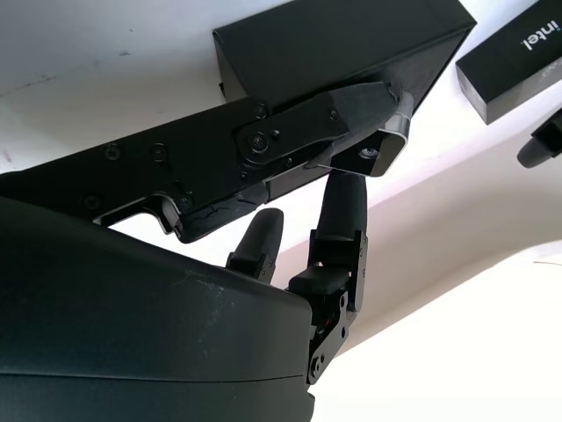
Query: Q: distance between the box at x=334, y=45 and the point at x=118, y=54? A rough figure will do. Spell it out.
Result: Seven centimetres.
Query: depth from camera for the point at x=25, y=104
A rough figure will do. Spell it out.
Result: Eleven centimetres.
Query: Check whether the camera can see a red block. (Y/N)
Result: N.
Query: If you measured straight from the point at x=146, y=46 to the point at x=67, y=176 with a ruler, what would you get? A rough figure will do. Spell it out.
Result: Six centimetres.
